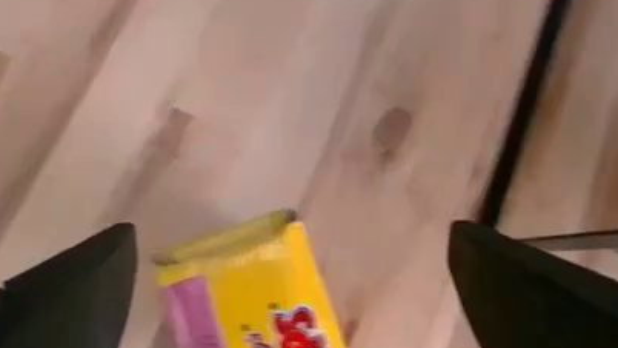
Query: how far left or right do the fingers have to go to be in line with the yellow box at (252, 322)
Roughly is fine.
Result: 0.01 meters to the left
